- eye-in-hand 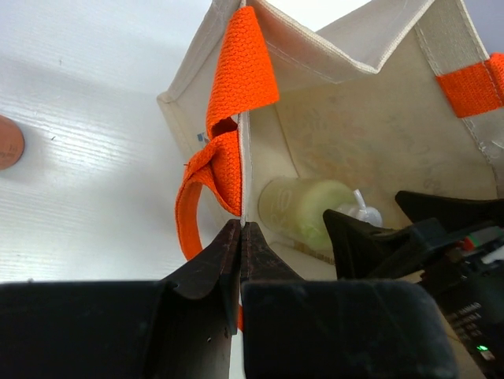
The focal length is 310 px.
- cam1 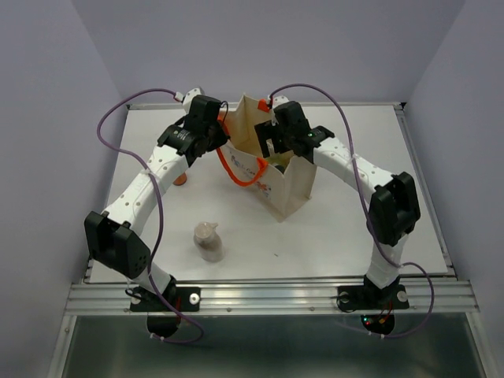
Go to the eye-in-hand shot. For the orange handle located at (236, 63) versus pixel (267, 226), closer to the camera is the orange handle located at (236, 63).
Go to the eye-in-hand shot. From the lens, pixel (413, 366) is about 28 mm away.
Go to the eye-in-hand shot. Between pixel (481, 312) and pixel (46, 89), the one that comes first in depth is pixel (481, 312).
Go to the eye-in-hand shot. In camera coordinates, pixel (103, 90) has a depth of 330 mm.
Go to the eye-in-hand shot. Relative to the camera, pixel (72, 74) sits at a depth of 317 mm.
